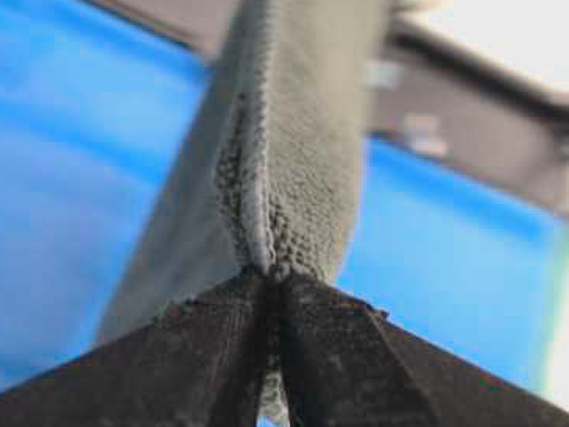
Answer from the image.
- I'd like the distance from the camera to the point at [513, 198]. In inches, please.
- Around 38.3 in.
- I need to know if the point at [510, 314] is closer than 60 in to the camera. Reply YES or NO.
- YES.
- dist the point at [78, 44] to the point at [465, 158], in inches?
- Around 15.6 in.
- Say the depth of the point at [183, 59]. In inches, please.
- Around 32.4 in.
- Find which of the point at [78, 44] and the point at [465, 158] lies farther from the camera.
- The point at [465, 158].
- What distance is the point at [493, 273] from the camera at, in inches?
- Around 35.5 in.
